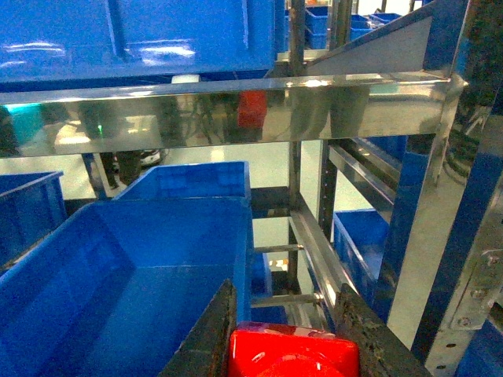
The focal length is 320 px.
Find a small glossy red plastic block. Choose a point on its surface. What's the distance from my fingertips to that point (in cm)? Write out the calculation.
Where the fingertips would meet: pixel (286, 268), depth: about 10.1 cm
Small glossy red plastic block: pixel (264, 349), depth: about 7.1 cm
Forward = object depth - fingertip depth = 7.1 - 10.1 = -3.0 cm
Right of the fingertips: about -0.8 cm
Down from the fingertips: about 1.2 cm
Straight-line distance = sqrt(forward^2 + right^2 + down^2) = sqrt((-3.0)^2 + (-0.8)^2 + 1.2^2) = 3.3 cm
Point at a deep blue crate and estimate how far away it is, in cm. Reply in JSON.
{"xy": [32, 204], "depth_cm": 91.5}
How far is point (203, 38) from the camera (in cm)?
23.9
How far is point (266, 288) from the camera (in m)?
1.02
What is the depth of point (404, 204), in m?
0.27
